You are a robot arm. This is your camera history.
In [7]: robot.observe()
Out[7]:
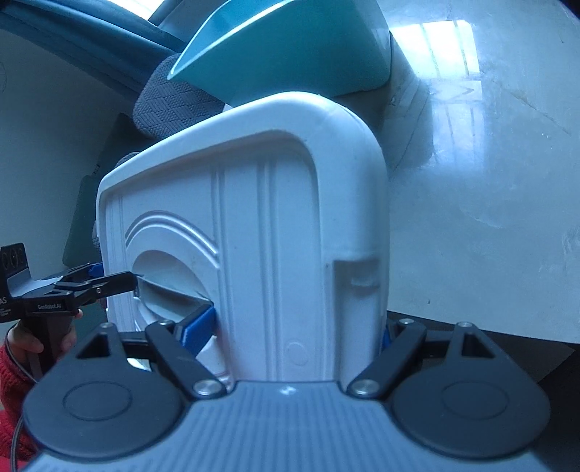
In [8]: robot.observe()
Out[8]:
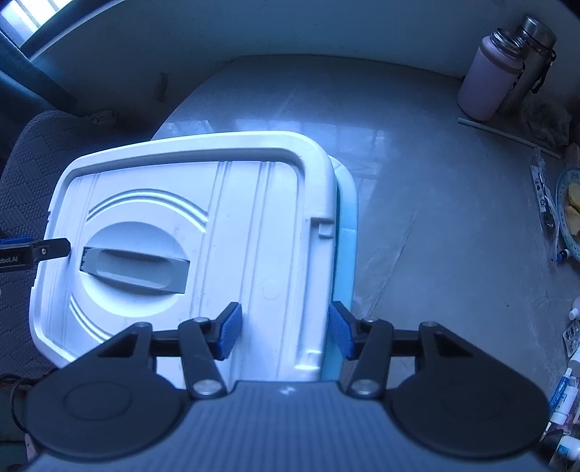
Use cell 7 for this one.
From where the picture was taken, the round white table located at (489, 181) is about 29.0 centimeters away.
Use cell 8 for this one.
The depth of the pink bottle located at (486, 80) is 27.4 centimeters.
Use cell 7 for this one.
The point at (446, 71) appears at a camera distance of 35.5 centimeters.
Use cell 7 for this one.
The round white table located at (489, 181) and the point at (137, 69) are 169.7 centimeters apart.
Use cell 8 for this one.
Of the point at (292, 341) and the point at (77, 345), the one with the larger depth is the point at (77, 345).
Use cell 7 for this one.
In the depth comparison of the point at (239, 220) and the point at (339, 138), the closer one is the point at (339, 138).
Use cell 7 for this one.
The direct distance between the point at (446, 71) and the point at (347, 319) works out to 51.0 centimeters.
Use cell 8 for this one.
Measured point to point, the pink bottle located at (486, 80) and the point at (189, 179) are 44.4 centimeters apart.
